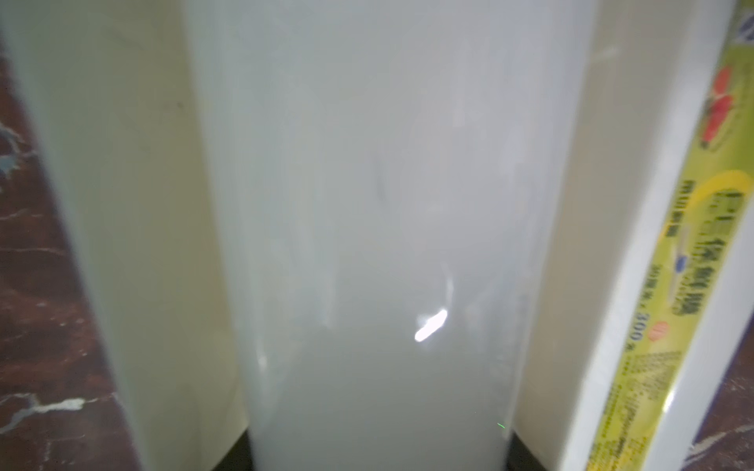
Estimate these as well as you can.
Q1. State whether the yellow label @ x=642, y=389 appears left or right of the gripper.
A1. Looks like right.

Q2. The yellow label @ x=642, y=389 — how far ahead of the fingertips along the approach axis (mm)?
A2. Around 5 mm forward.

